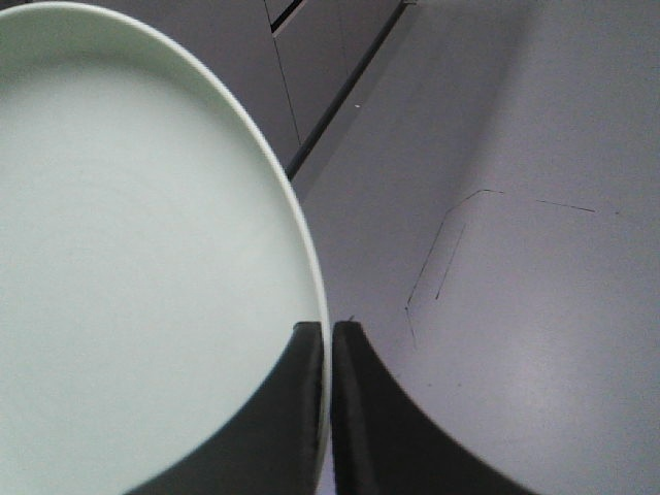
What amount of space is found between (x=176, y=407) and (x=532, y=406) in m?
0.997

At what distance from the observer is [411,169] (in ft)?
5.176

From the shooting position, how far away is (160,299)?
17.0cm

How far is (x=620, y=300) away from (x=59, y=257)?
47.52 inches

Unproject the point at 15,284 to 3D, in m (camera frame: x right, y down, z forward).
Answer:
(-0.112, 0.019, 0.181)

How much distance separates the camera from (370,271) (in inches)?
51.93

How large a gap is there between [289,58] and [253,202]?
4.398ft

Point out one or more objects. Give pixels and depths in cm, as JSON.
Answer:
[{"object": "plate", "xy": [133, 258], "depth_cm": 17.3}]

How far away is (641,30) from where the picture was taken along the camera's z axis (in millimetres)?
1864

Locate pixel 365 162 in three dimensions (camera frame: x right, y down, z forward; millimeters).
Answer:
(110, -218, 1647)

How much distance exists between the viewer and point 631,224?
4.160 feet

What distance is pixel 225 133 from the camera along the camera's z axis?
0.546 ft

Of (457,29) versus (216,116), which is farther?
(457,29)

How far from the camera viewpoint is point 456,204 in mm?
1432

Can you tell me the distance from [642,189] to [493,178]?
372 millimetres

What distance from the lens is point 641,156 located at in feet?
4.670

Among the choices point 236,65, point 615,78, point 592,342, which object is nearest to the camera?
point 592,342
